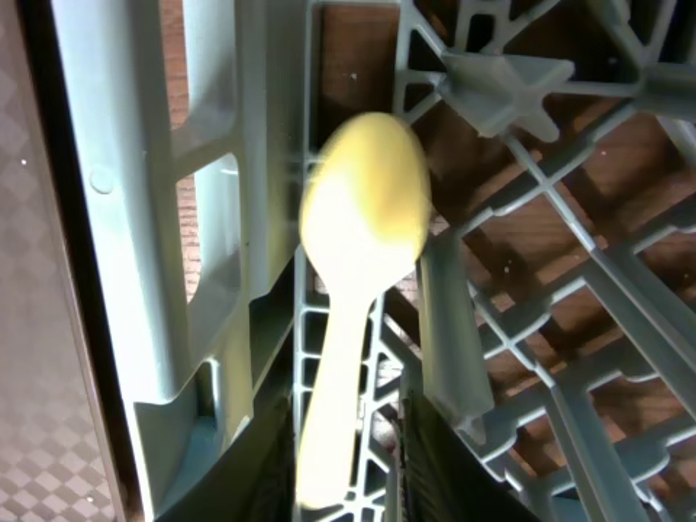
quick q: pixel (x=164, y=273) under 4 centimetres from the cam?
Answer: No.
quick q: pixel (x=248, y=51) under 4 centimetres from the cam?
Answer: No.
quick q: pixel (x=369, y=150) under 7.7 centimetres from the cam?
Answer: No.
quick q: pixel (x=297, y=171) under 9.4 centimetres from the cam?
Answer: No.
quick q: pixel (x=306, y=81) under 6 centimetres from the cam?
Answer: No.
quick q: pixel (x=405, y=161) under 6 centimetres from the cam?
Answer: No.
